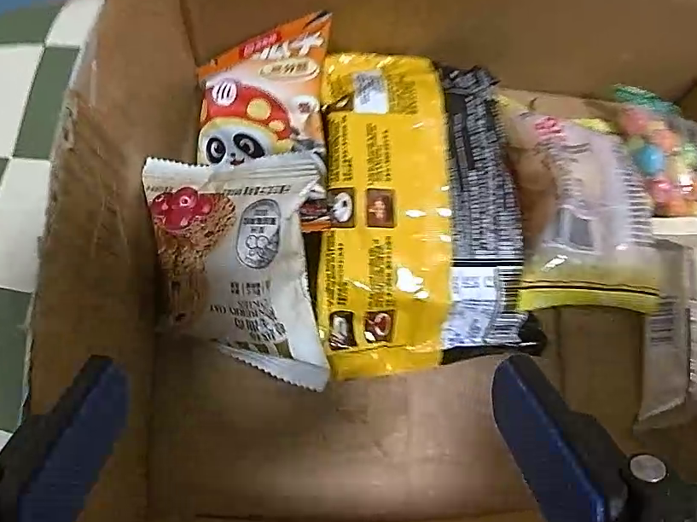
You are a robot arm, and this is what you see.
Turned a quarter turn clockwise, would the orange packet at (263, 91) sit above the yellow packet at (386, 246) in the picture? yes
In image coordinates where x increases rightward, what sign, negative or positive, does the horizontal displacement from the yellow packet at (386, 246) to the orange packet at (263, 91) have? negative
